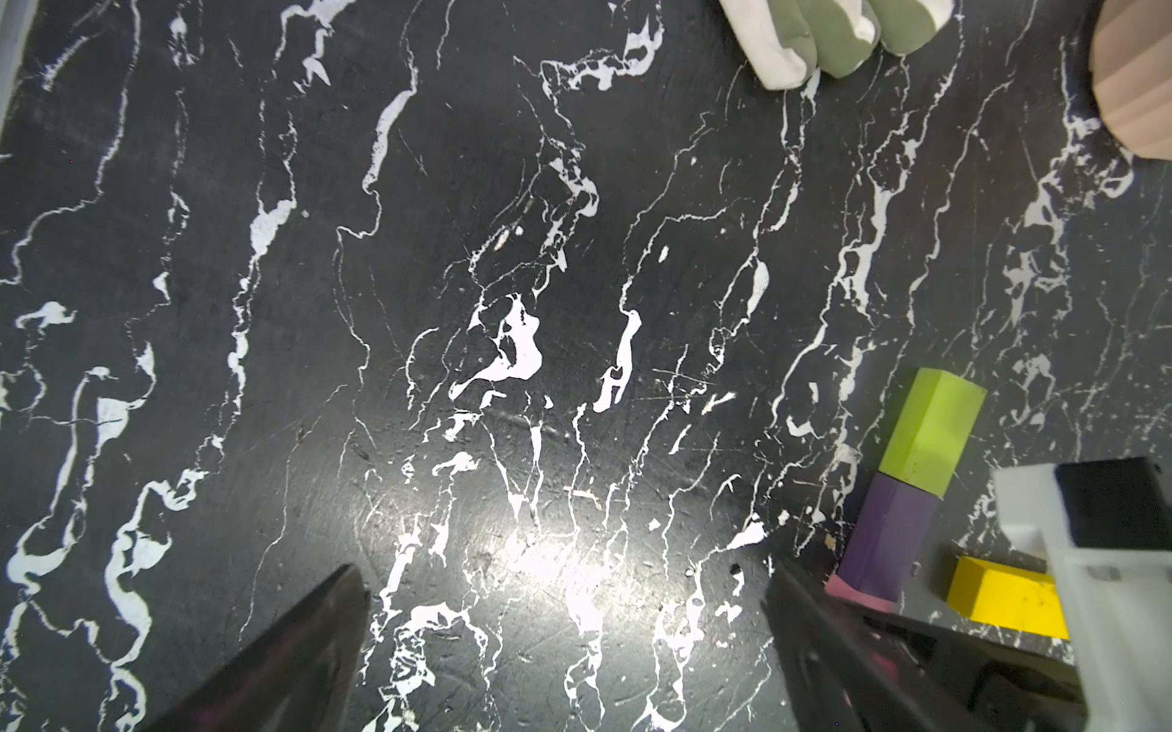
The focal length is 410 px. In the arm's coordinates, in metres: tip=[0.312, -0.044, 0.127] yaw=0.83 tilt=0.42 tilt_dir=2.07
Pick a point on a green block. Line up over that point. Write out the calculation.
Green block: at (942, 405)
Spot straight below the gripper: (541, 446)
Offset right in the picture ≈ 0.214 m
Offset up in the picture ≈ 0.017 m
Picture right, in the arm's axes = (cos(yaw), sin(yaw)) = (cos(0.83), sin(0.83)) = (0.675, 0.738)
Picture up, in the arm's axes = (-sin(yaw), cos(yaw)) = (-0.738, 0.675)
Move = offset right * picture right + offset up * picture up = 0.214 * (0.675, 0.738) + 0.017 * (-0.738, 0.675) = (0.132, 0.169) m
Target = tip + move = (0.312, -0.044) + (0.132, 0.169) = (0.444, 0.125) m
Length of the move = sqrt(0.132^2 + 0.169^2) = 0.214 m
Already lined up (within 0.02 m)? 0.214 >= 0.02, so no
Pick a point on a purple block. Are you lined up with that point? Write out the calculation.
Purple block: at (897, 514)
Spot straight below the gripper: (541, 446)
Offset right in the picture ≈ 0.191 m
Offset up in the picture ≈ -0.038 m
Picture right, in the arm's axes = (cos(yaw), sin(yaw)) = (cos(0.83), sin(0.83)) = (0.675, 0.738)
Picture up, in the arm's axes = (-sin(yaw), cos(yaw)) = (-0.738, 0.675)
Move = offset right * picture right + offset up * picture up = 0.191 * (0.675, 0.738) + (-0.038) * (-0.738, 0.675) = (0.157, 0.115) m
Target = tip + move = (0.312, -0.044) + (0.157, 0.115) = (0.469, 0.071) m
Length of the move = sqrt(0.157^2 + 0.115^2) = 0.195 m
Lined up (within 0.02 m)? 0.195 >= 0.02, so no
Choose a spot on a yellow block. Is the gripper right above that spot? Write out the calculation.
Yellow block: at (1003, 596)
Spot straight below the gripper: (541, 446)
Offset right in the picture ≈ 0.262 m
Offset up in the picture ≈ -0.088 m
Picture right, in the arm's axes = (cos(yaw), sin(yaw)) = (cos(0.83), sin(0.83)) = (0.675, 0.738)
Picture up, in the arm's axes = (-sin(yaw), cos(yaw)) = (-0.738, 0.675)
Move = offset right * picture right + offset up * picture up = 0.262 * (0.675, 0.738) + (-0.088) * (-0.738, 0.675) = (0.242, 0.134) m
Target = tip + move = (0.312, -0.044) + (0.242, 0.134) = (0.554, 0.090) m
Length of the move = sqrt(0.242^2 + 0.134^2) = 0.277 m
Lined up (within 0.02 m)? 0.277 >= 0.02, so no
